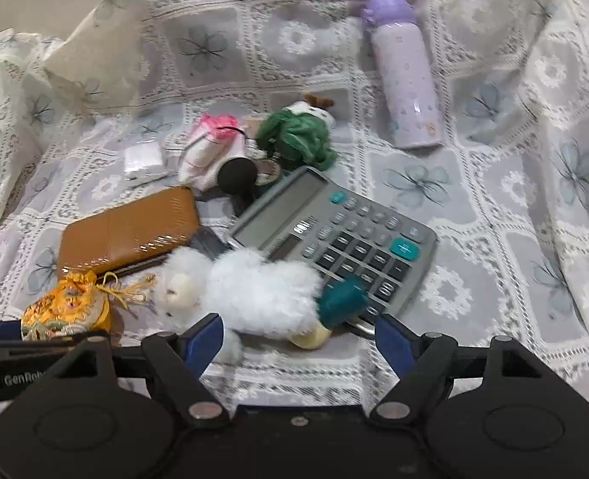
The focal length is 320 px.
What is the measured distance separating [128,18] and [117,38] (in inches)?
1.50

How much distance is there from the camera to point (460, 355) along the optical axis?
0.08 meters

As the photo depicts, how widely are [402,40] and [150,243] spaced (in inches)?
13.16

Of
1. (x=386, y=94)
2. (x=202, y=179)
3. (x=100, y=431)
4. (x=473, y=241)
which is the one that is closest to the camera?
(x=100, y=431)

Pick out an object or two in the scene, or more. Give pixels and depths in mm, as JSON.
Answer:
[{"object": "green plush toy", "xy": [298, 134], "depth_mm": 305}, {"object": "black foam ball", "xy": [236, 174], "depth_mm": 272}, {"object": "lilac bottle", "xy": [407, 73], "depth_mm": 308}, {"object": "grey calculator", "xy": [336, 232], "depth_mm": 260}]

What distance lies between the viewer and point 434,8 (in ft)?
0.97

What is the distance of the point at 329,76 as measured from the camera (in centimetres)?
36.5

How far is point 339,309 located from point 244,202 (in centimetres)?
14.7

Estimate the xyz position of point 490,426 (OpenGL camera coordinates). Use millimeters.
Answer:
(37, -35, -44)

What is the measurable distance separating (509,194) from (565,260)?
10.8cm

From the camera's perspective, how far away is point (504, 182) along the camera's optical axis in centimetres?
30.1

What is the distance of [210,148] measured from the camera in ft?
0.94

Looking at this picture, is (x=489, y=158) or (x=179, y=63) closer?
(x=489, y=158)

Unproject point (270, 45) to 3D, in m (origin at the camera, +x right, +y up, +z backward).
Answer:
(-0.031, 0.240, -0.345)

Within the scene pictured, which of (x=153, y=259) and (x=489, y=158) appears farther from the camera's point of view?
(x=489, y=158)

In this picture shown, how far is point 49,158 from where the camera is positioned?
15.90 inches

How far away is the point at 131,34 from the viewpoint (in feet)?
1.12

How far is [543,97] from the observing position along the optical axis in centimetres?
24.6
